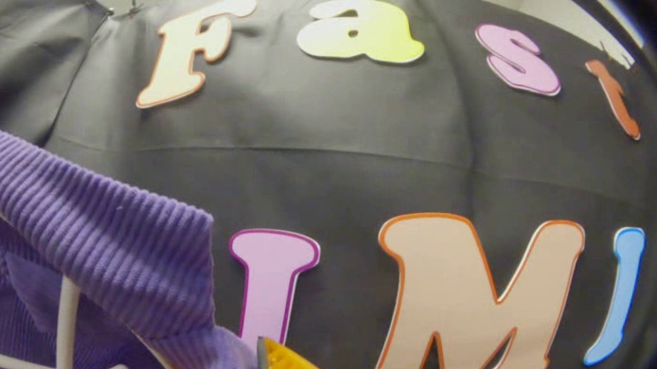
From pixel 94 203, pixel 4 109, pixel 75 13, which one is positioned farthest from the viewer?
pixel 75 13

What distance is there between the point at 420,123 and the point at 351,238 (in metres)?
0.220

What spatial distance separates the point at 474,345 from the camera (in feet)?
1.046

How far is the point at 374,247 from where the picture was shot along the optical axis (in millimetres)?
373

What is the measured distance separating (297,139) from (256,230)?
0.162m

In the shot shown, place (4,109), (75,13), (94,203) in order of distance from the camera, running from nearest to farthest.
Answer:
(94,203) → (4,109) → (75,13)

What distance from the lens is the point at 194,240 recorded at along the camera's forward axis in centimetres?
9.7

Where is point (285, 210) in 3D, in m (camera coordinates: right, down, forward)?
(-0.057, 0.040, 0.401)

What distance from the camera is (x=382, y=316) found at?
341mm

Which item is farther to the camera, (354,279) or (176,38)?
(176,38)

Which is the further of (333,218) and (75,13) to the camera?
(75,13)

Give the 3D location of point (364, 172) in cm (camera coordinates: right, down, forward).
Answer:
(5.0, -1.8, 41.0)

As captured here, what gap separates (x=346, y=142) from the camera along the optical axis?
43.1cm

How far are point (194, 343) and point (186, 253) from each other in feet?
0.128

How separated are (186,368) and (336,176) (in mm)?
347

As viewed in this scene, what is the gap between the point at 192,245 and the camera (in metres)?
0.096

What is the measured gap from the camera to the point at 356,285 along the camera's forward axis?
1.174ft

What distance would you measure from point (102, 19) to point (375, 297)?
1114 mm

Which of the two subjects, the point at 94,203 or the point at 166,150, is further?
the point at 166,150

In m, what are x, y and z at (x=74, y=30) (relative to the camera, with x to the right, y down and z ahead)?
(-0.644, -0.532, 0.512)

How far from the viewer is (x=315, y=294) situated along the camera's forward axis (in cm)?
35.7

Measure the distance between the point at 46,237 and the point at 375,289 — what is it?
13.84 inches

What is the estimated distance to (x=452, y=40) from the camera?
1.701ft
